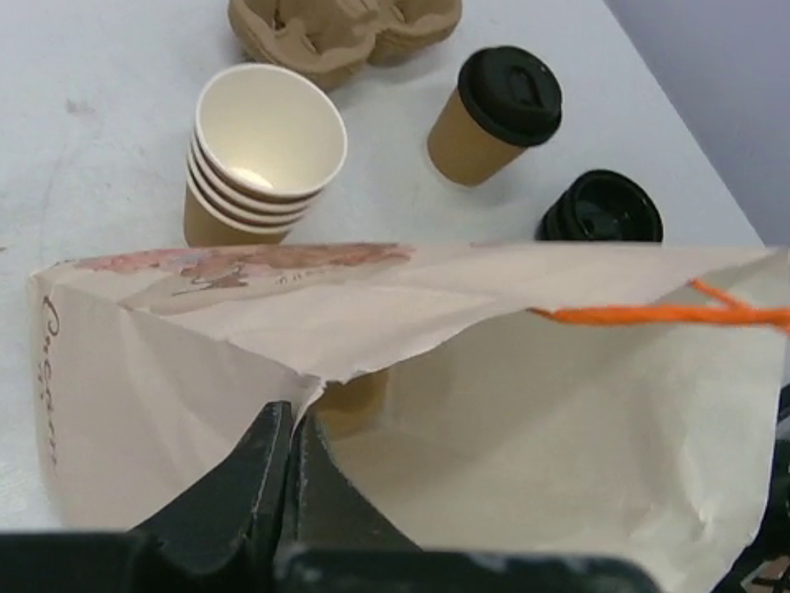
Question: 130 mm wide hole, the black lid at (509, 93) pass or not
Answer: Yep.

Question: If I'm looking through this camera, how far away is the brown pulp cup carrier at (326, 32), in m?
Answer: Around 0.534 m.

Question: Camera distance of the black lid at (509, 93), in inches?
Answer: Around 18.7 in.

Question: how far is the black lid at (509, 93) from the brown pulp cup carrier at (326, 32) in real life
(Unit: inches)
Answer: Around 6.5 in.

